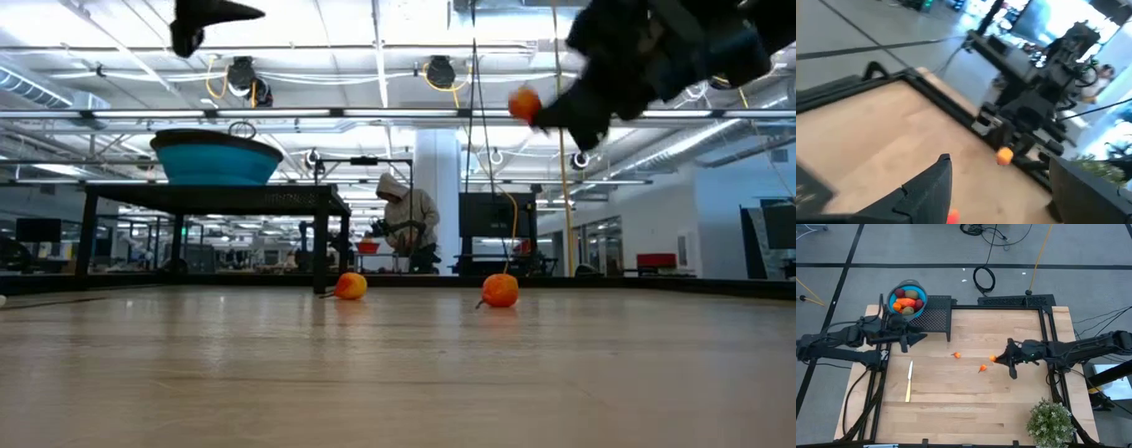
Taken left-right from the claw, the gripped fruit near 1004,157 is located 0.035 metres right.
